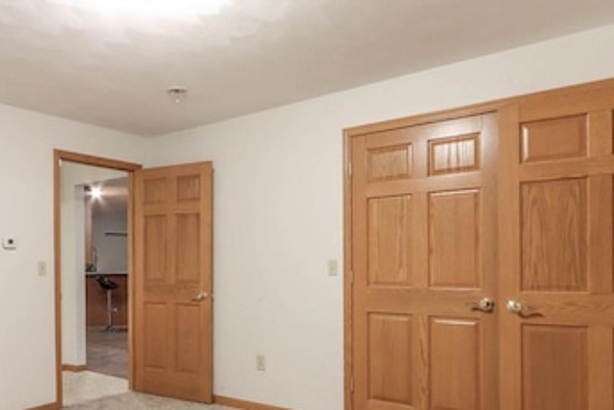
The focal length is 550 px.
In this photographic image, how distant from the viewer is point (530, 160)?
11.0 ft

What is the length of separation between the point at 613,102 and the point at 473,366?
158 centimetres

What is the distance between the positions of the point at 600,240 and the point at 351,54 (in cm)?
163

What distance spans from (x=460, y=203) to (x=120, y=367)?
161 inches

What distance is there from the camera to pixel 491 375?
134 inches

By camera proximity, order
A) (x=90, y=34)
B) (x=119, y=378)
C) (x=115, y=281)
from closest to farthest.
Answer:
1. (x=90, y=34)
2. (x=119, y=378)
3. (x=115, y=281)

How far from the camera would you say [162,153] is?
4990 mm

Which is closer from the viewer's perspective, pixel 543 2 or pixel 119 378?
pixel 543 2

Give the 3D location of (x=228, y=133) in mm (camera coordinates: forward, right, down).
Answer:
(4593, -670, -584)

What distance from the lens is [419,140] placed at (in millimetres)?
3752

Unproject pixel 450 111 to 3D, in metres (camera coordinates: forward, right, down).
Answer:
(3.65, 0.83, -0.55)

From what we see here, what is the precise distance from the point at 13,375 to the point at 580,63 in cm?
410

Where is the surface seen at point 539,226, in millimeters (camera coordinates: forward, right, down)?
(3274, 1219, 135)

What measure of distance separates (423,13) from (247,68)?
106 cm

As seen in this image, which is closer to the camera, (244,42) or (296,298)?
(244,42)

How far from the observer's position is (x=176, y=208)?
466 centimetres

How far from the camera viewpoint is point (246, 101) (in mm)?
4127

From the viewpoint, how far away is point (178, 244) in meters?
4.64

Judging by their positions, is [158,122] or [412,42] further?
[158,122]

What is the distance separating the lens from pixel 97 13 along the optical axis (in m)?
2.56

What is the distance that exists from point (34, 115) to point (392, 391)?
10.9ft

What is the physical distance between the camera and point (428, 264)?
3.65m

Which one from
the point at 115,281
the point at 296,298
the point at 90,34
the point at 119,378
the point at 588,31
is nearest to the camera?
the point at 90,34
